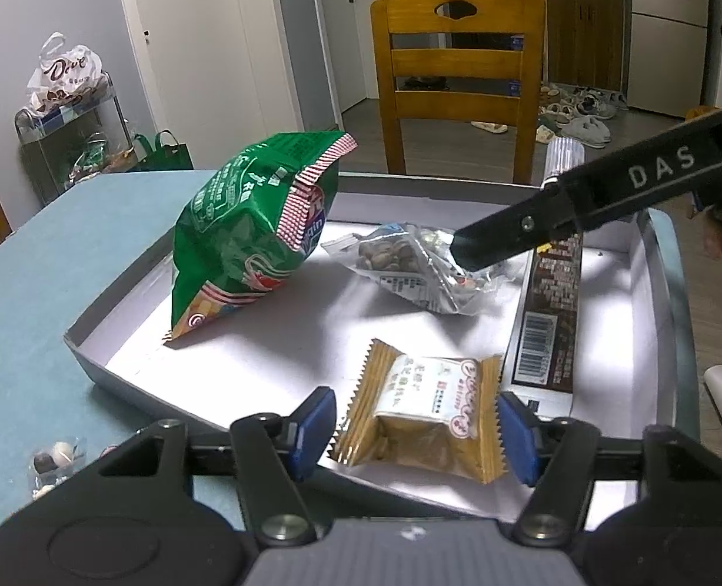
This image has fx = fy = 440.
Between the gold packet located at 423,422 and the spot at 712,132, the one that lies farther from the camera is the gold packet located at 423,422.
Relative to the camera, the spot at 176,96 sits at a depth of 171 centimetres.
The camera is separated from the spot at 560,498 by 6 centimetres.
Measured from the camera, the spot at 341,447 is 14 centimetres away.
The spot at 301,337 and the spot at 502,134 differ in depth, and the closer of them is the spot at 301,337.
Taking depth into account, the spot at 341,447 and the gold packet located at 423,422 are 3 centimetres apart.
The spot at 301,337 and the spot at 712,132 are 21 centimetres apart.
